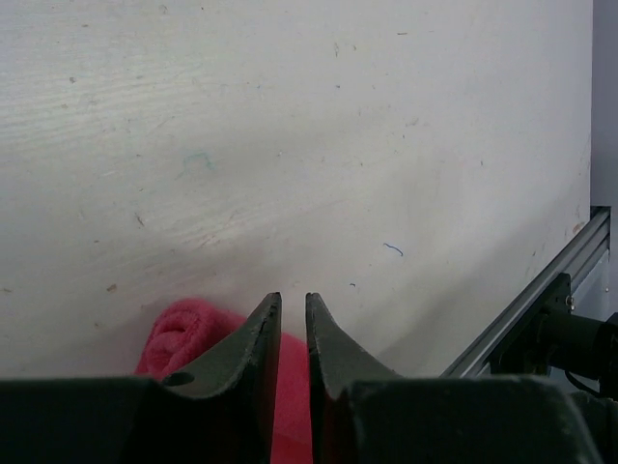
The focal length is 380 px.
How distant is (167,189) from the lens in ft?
0.535

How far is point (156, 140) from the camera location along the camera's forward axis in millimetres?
158

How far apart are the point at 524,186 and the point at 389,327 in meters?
0.239

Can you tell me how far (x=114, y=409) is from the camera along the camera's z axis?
0.032 meters

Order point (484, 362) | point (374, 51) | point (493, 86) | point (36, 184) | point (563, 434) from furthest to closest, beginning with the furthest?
point (484, 362) → point (493, 86) → point (374, 51) → point (36, 184) → point (563, 434)

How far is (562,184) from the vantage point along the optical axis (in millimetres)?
468

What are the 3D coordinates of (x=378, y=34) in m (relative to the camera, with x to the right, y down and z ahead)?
(0.039, -0.125, 0.233)

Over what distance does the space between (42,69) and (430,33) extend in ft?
0.785

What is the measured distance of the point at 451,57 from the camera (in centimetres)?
28.6

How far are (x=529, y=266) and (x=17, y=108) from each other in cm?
46.7

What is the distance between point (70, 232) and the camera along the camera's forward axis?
142 mm

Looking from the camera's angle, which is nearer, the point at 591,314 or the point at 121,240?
the point at 121,240

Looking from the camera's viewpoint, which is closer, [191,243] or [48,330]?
[48,330]

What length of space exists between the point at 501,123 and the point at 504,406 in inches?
14.69

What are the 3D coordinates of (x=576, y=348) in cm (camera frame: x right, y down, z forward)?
(27.3, 11.8, 38.8)

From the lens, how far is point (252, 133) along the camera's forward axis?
0.610 ft

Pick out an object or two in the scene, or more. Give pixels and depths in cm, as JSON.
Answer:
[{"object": "towel", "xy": [180, 338], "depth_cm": 14.6}]

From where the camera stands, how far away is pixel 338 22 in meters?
0.213
